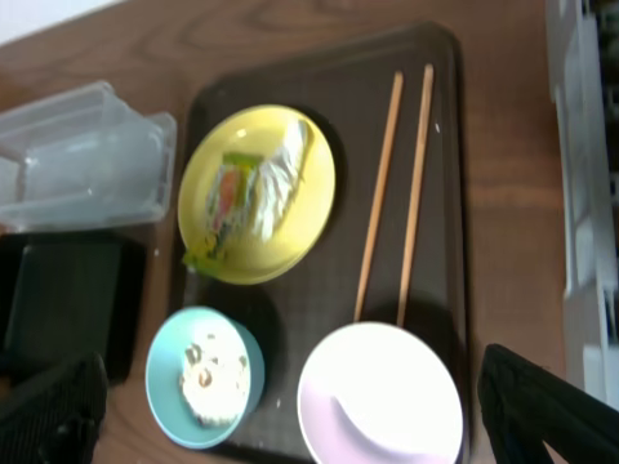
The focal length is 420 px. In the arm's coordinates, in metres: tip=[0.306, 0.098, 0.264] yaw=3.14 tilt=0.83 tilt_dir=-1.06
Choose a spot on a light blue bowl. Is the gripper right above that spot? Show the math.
Light blue bowl: pixel (197, 437)
Spot straight below the gripper: (439, 359)
Offset right in the image: about -0.223 m
Offset up in the image: about -0.074 m
Image right, in the arm's axes = (cos(yaw), sin(yaw)) = (cos(3.14), sin(3.14)) = (-1.000, 0.002)
Image up, in the arm's axes = (-sin(yaw), cos(yaw)) = (-0.002, -1.000)
Move = offset right * image right + offset up * image up = -0.223 * (-1.000, 0.002) + (-0.074) * (-0.002, -1.000) = (0.223, 0.074) m
New position = tip + move = (0.306, 0.098) + (0.223, 0.074) = (0.529, 0.172) m
Distance to move = sqrt(0.223^2 + 0.074^2) = 0.235 m
Lined up (within 0.02 m)? 0.235 >= 0.02, so no
